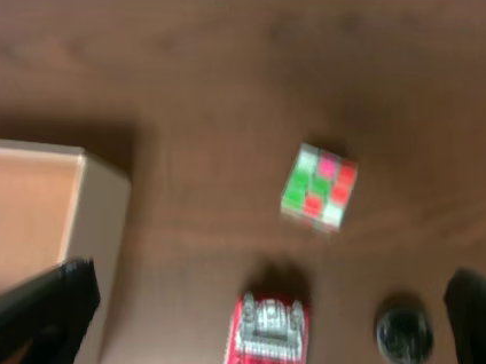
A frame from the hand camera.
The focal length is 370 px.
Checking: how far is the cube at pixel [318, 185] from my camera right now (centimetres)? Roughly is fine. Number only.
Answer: 34
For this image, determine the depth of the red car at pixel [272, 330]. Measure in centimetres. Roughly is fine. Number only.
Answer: 30
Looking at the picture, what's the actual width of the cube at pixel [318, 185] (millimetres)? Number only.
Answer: 55
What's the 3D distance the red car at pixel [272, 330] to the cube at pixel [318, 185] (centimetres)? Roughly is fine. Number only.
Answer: 13
